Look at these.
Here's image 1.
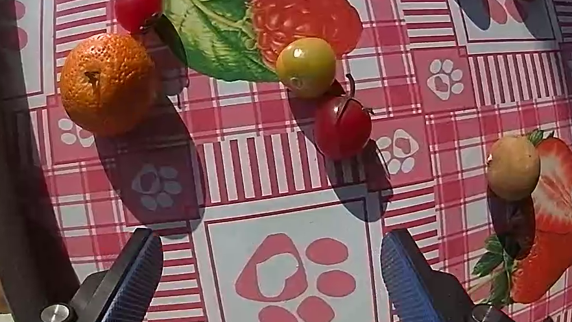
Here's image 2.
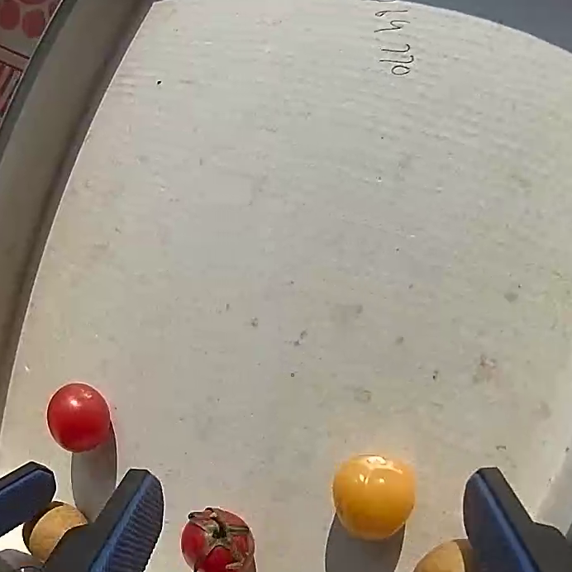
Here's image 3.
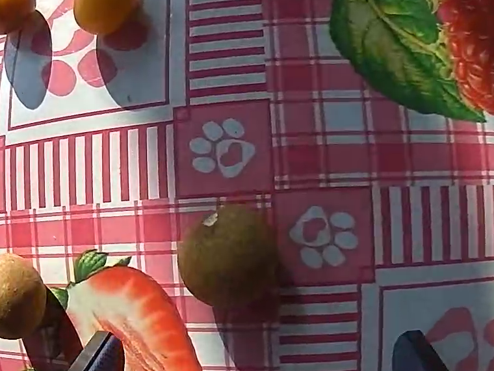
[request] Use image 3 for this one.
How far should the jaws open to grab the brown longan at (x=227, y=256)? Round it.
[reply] The width across the brown longan at (x=227, y=256) works out to 1 inch.
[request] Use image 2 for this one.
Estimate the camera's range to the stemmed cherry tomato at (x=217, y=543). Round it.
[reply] From where the picture was taken, the stemmed cherry tomato at (x=217, y=543) is about 5 inches away.
